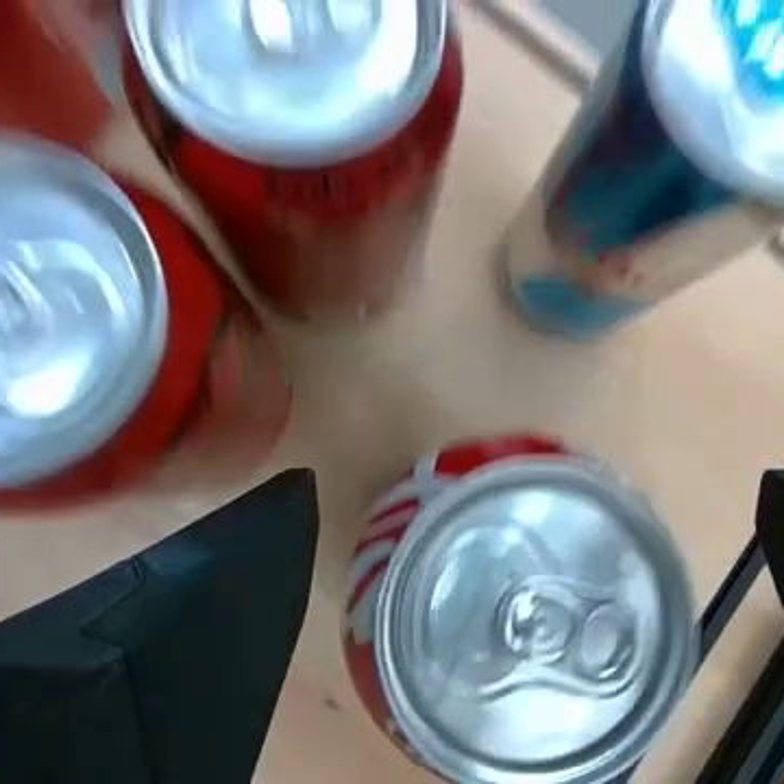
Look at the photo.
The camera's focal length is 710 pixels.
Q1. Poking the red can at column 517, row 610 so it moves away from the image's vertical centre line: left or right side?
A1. left

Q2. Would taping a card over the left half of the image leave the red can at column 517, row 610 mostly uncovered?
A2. yes

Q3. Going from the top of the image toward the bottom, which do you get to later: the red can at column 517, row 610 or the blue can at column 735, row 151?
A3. the red can

